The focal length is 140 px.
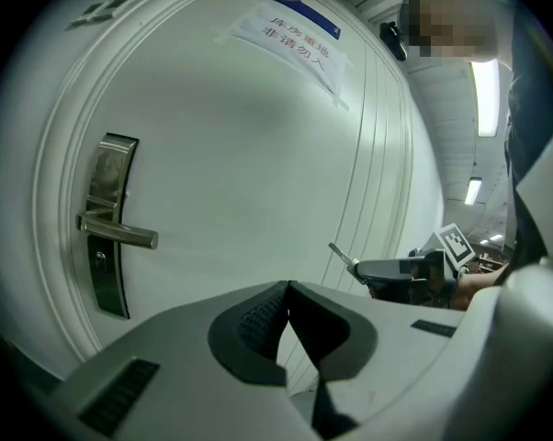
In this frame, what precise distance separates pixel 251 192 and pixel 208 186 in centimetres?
7.3

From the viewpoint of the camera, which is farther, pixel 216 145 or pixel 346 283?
pixel 346 283

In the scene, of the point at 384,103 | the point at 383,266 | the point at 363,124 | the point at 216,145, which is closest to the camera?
the point at 383,266

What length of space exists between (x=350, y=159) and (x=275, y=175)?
9.01 inches

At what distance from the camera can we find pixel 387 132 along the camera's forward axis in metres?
0.392

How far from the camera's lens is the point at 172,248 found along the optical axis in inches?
7.87

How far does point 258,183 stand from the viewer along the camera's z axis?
24.2 cm

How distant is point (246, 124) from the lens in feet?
0.694

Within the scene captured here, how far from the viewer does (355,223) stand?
0.373 m

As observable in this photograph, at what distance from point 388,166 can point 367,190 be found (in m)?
0.185

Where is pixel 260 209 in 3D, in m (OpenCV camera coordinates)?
(-0.029, -0.020, 0.252)

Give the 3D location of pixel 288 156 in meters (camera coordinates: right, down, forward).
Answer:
(0.024, -0.126, 0.255)

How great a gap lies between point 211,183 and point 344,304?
22.9cm

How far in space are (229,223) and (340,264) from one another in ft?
1.082

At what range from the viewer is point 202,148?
19.3 cm

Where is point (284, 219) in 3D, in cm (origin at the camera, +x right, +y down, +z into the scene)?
(1.6, -0.2, 27.6)

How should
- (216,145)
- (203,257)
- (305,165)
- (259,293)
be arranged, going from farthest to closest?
(305,165) > (203,257) > (216,145) > (259,293)

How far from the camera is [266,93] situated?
21.1cm

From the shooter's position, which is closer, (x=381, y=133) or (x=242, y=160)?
(x=242, y=160)

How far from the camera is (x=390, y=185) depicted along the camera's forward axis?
0.441m

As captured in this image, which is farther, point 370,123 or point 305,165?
point 370,123

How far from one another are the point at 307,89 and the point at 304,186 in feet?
0.771

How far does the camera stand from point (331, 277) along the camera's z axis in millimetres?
369
